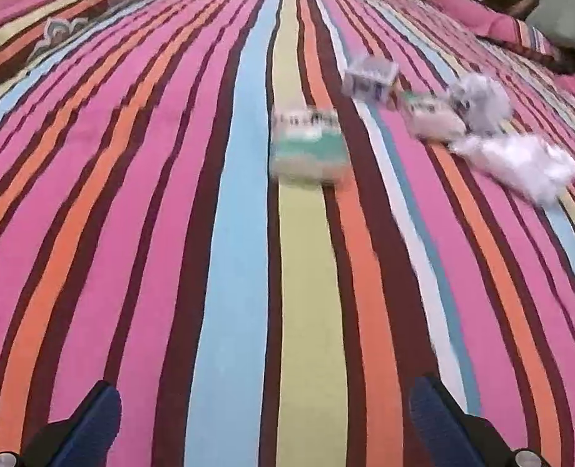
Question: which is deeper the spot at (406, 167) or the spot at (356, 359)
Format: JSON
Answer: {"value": "spot at (406, 167)"}

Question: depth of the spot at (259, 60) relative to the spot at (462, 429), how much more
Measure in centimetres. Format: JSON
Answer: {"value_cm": 33.8}

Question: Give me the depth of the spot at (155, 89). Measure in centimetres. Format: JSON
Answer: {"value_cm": 33.9}

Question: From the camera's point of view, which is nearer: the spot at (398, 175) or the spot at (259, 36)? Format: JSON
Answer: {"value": "spot at (398, 175)"}

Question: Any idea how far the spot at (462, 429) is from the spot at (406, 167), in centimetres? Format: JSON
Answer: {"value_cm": 23.9}

